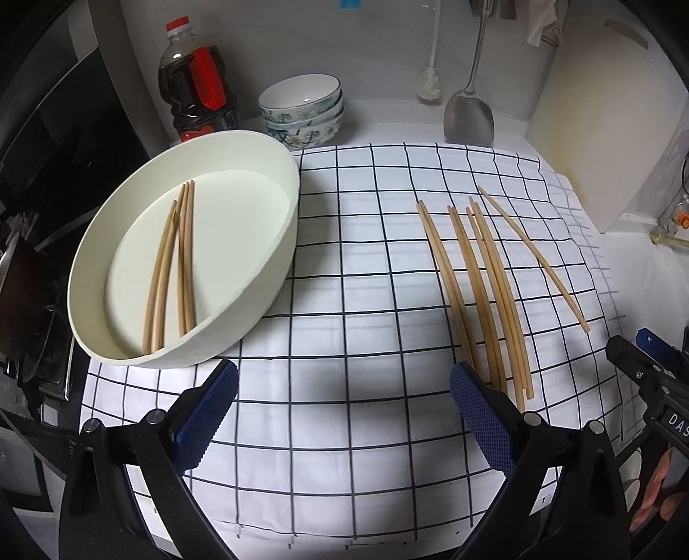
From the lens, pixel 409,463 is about 0.173 m away.
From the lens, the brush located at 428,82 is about 0.324 m away.
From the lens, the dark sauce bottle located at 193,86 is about 0.223 m away.
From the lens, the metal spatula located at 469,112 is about 0.307 m away.
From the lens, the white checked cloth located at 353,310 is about 0.240 m away.
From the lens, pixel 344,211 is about 0.296 m away.
